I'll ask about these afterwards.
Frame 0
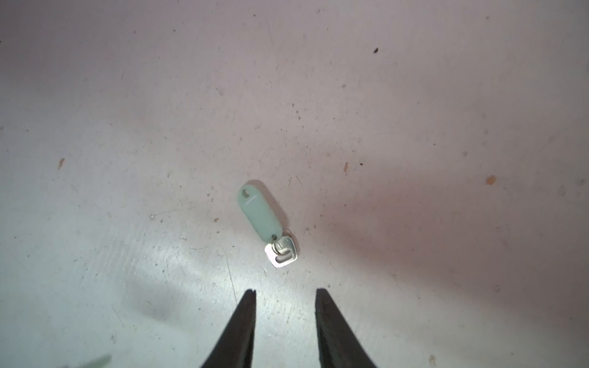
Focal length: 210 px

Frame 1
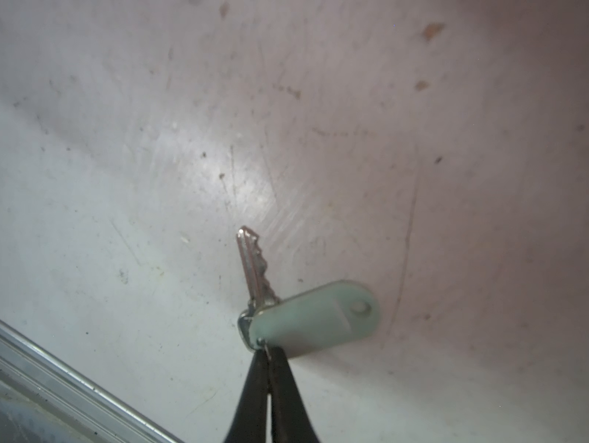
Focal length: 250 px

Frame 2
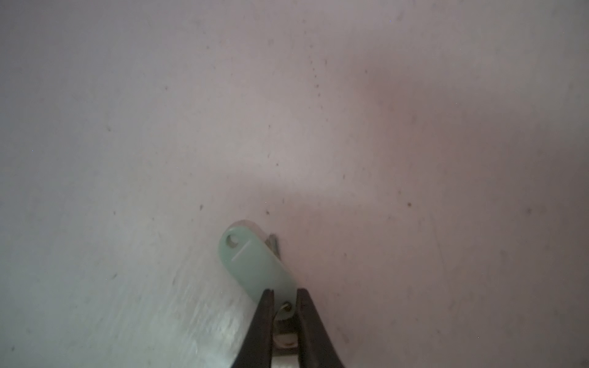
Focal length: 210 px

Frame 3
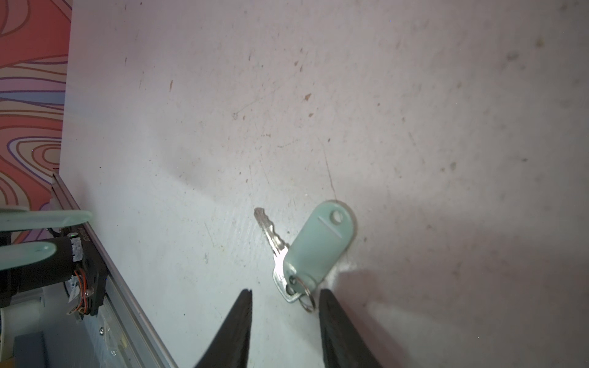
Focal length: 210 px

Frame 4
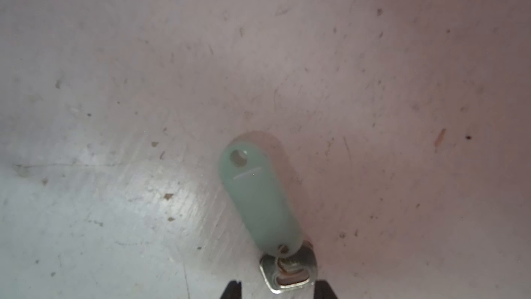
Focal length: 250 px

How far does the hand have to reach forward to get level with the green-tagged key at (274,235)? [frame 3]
1.3 in

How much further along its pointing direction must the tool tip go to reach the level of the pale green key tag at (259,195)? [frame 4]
1.0 in

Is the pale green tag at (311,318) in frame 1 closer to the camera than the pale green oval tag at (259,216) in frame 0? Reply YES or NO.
YES

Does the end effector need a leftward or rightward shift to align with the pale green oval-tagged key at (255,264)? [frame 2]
left

